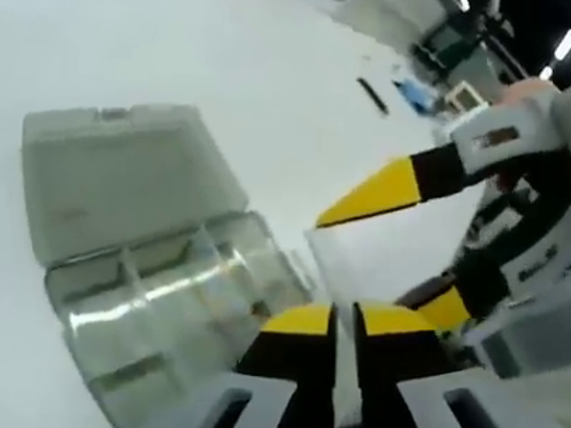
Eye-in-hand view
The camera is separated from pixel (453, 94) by 102.4 cm.
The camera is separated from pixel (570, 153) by 9.0 cm.
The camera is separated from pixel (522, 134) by 10.1 cm.
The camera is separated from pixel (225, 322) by 21.4 cm.
